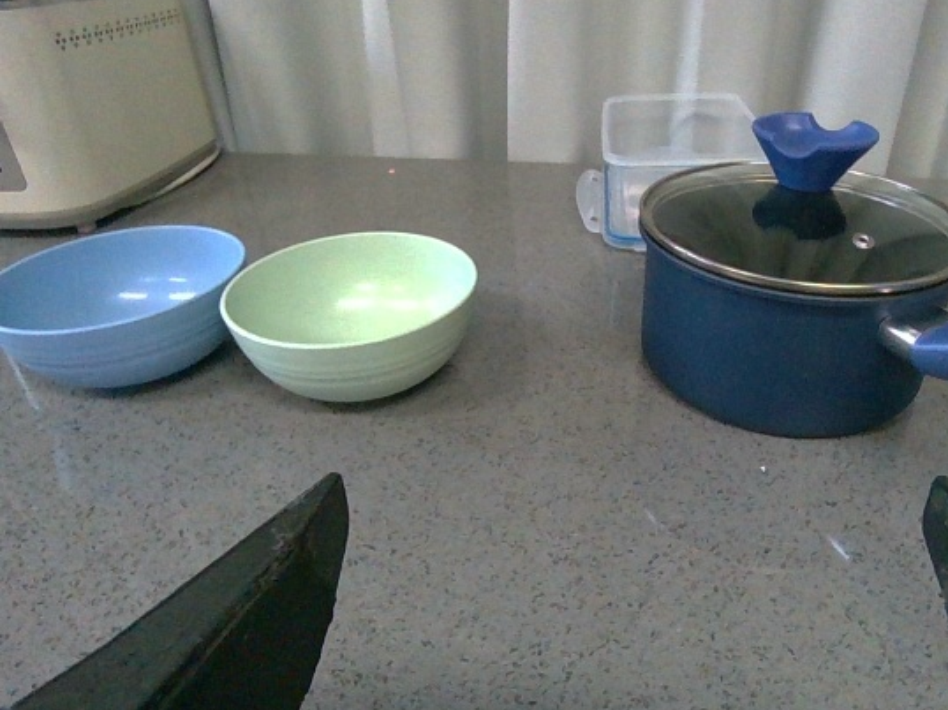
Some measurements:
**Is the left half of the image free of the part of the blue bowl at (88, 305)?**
No

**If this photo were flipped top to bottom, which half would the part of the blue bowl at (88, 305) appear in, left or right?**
Left

